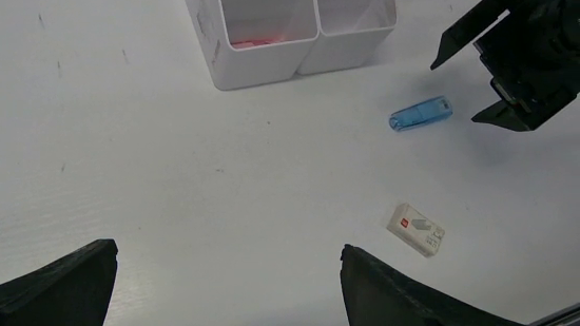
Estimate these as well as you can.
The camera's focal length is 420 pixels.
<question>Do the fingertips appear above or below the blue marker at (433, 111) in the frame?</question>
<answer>below</answer>
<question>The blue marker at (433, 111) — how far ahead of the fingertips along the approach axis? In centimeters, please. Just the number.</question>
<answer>30</answer>
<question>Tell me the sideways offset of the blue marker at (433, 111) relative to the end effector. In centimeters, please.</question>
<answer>right 22</answer>
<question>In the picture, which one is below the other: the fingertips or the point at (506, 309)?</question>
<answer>the point at (506, 309)</answer>
